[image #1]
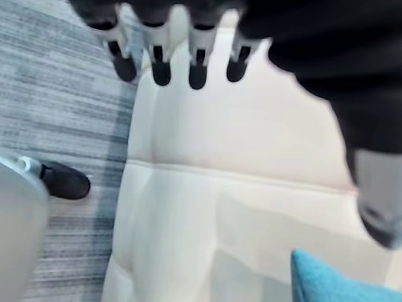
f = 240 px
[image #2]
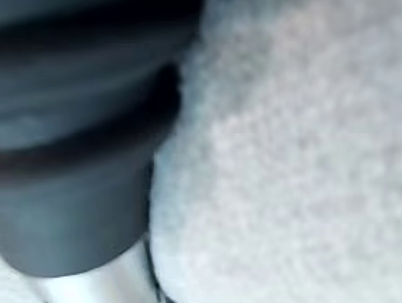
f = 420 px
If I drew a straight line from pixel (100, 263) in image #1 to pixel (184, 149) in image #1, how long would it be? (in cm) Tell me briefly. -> Estimated: 46.3 cm.
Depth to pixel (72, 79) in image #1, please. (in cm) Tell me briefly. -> It's roughly 54.7 cm from the lens.
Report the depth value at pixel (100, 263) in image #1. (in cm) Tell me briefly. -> Estimated at 58.0 cm.
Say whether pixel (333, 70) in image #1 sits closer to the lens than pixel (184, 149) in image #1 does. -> Yes.
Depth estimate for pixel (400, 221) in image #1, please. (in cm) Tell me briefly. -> That's 13.0 cm.
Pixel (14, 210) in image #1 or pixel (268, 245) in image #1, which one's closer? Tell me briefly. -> Pixel (14, 210) in image #1 is the nearer one.
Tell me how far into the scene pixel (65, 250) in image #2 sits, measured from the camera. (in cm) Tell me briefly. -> Estimated at 6.7 cm.
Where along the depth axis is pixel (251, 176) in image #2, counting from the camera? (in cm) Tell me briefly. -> It's 6.5 cm away.
